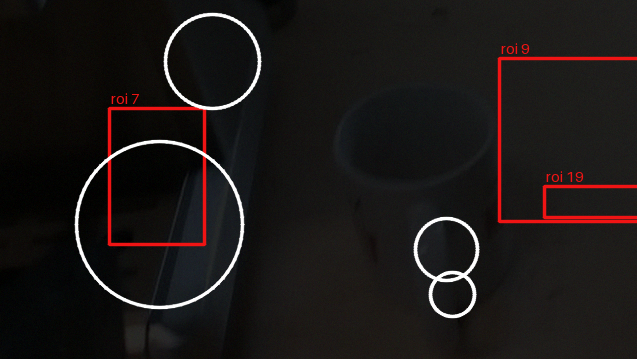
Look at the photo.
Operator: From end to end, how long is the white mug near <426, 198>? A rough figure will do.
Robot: 0.14 meters
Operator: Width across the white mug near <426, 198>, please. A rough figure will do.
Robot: 0.07 meters
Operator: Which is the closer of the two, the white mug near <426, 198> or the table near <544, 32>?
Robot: The white mug
